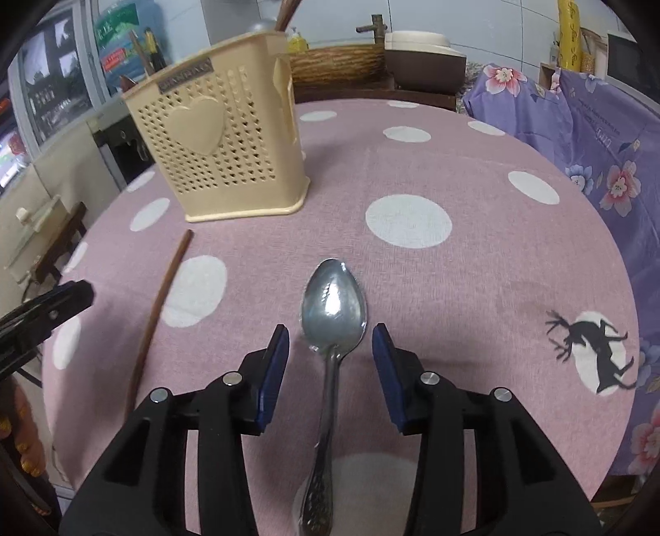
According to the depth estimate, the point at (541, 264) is 0.15 metres from the camera.
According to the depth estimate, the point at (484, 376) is 0.11 metres from the camera.
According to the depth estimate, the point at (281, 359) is 0.10 metres from the camera.
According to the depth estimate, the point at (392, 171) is 0.25 metres from the camera.
